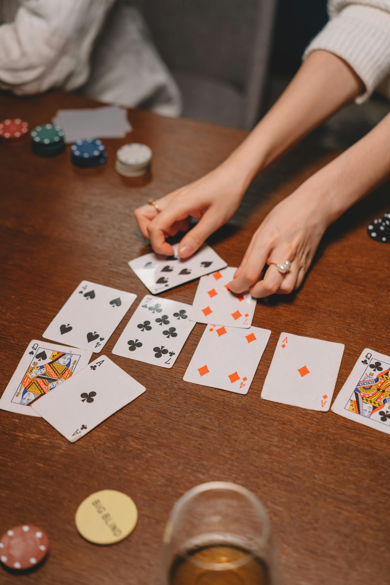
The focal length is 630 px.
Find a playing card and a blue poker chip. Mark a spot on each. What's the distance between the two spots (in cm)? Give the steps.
Playing card: pixel (87, 399), depth ≈ 50.5 cm
Blue poker chip: pixel (89, 161), depth ≈ 70.1 cm
Gap in the image plane ≈ 23.4 cm
Depth gap = 70.1 - 50.5 = 19.6 cm
Straight-line distance = √(gap in the image plane² + depth gap²) = √(23.4² + 19.6²) = 30.5 cm
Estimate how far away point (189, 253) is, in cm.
60.9
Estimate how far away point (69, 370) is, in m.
0.53
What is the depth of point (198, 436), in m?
0.48
